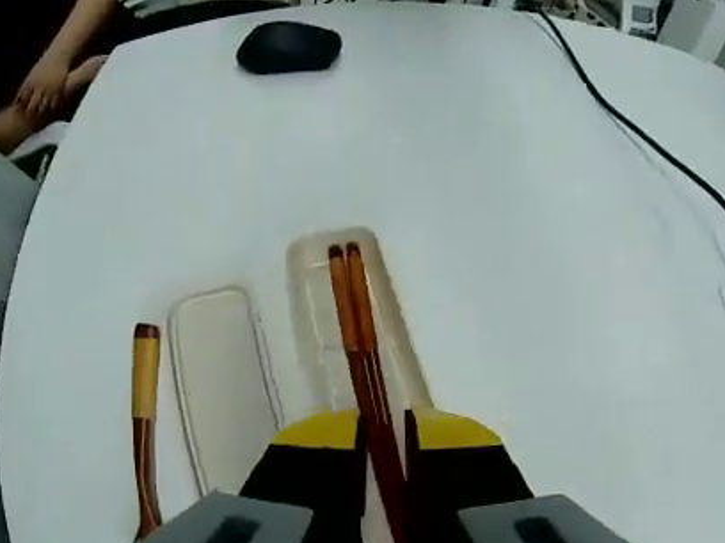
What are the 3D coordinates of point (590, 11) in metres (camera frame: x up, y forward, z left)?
(1.474, 1.469, -1.309)

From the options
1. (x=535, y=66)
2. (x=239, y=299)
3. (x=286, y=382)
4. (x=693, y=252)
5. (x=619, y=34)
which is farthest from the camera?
(x=619, y=34)

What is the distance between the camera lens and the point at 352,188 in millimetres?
243

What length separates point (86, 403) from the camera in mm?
169

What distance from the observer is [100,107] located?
0.292 metres

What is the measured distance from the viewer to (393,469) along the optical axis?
0.157m

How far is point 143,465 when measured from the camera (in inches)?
6.06

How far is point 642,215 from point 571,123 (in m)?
0.110

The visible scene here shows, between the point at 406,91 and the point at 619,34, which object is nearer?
the point at 406,91

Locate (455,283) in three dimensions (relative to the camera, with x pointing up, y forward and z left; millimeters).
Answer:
(-7, 213, -54)

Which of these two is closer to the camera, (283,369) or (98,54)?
(283,369)

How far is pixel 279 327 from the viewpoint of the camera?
0.652 feet

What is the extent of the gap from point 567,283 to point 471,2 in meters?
1.872

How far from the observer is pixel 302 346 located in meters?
0.194

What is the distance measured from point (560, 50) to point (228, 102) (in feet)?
1.274

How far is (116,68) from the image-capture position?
32.6 centimetres

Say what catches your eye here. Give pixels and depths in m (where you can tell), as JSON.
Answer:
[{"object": "brown wooden spoon", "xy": [141, 423], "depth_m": 0.164}, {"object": "clear oblong case tray", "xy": [317, 259]}, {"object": "reddish-brown wooden chopsticks", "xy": [356, 329], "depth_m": 0.191}]

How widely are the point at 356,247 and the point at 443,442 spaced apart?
14.0cm
